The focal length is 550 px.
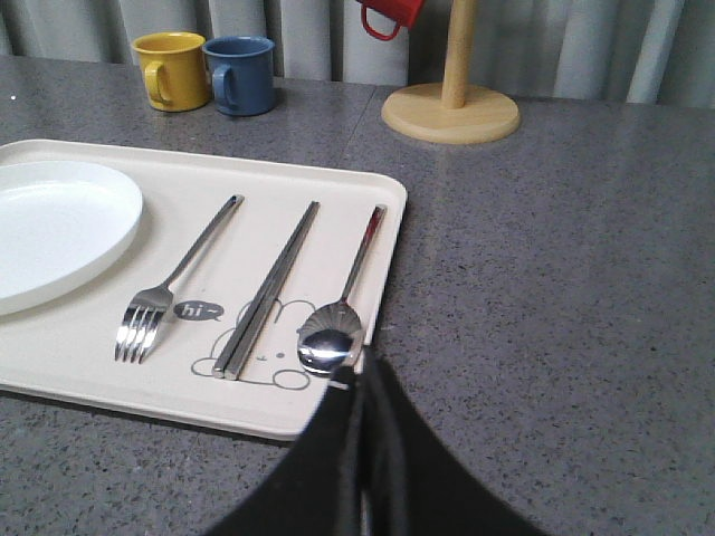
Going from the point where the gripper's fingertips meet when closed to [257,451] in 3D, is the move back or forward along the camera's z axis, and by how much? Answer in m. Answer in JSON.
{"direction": "forward", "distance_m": 0.152}

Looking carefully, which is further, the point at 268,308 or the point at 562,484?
the point at 268,308

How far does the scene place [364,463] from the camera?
0.093m

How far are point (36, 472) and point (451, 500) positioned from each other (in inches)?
10.25

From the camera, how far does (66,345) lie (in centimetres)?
32.2

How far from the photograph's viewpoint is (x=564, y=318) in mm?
345

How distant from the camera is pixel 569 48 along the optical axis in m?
0.632

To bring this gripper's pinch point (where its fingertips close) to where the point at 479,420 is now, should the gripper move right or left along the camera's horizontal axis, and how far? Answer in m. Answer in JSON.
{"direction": "right", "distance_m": 0.061}

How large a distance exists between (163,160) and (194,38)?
0.189 meters

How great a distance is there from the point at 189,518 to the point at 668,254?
35.8 cm

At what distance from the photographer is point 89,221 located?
1.379 feet

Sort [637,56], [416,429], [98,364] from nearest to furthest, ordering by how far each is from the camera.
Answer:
[416,429] < [98,364] < [637,56]

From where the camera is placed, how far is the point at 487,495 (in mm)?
69

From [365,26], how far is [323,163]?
0.536 feet

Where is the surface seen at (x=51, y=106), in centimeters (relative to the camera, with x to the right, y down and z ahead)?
(-33.6, -16.5, 61.7)

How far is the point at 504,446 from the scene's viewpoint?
272mm

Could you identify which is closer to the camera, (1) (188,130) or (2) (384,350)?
(2) (384,350)

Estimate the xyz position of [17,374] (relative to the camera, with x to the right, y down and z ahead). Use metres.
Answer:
(-0.185, 0.066, 0.304)

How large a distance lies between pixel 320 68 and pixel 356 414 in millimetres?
661

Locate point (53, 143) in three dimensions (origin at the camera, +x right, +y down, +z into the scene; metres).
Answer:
(-0.277, -0.103, 0.511)

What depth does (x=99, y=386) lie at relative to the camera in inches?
11.71

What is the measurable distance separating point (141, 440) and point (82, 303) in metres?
0.121

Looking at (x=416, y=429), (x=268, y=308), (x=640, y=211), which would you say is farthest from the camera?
(x=640, y=211)

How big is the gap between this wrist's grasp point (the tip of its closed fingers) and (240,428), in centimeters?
16.9

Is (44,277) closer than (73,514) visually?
No

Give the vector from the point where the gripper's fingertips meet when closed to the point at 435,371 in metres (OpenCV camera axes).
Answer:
(0.043, 0.034, 0.194)

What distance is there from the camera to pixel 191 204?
449mm
